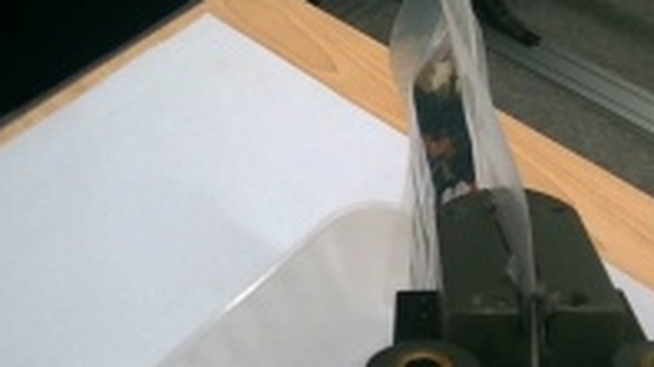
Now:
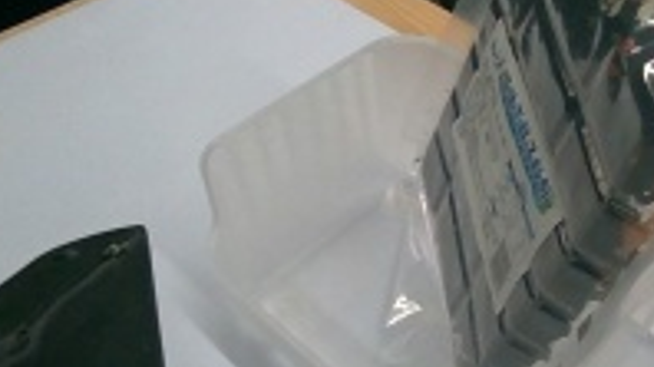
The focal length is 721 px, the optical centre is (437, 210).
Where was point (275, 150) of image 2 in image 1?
[219, 365]
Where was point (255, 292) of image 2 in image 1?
out of view
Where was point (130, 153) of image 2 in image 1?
[90, 313]
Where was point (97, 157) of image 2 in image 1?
[55, 320]
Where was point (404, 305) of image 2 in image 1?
out of view
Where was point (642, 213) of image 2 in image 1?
out of view
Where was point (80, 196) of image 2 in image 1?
out of view
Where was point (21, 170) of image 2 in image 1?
out of view
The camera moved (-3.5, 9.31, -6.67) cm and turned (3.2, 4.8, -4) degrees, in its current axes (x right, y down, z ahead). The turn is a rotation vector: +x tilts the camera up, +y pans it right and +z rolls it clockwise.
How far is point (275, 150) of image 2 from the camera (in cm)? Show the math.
Same point in image 1: (219, 365)
Lens distortion: small
Corrected for the turn = (219, 365) rotated by (-3.2, -4.8, 4) degrees = (135, 395)
Disparity in y = 395 - 150 = 245 px
Pixels from centre = 395 - 210 = 185 px
Depth = (focal length * move down - pixels from centre * move ahead) / disparity = (721 * 9.31 - 185 * (-6.67)) / 245 = (6712.51 - (-1233.95)) / 245 = 7946.46 / 245 = 32.4 cm
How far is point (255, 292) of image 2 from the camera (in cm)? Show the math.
Same point in image 1: out of view, so can't triangulate
Estimated depth: about 35.1 cm
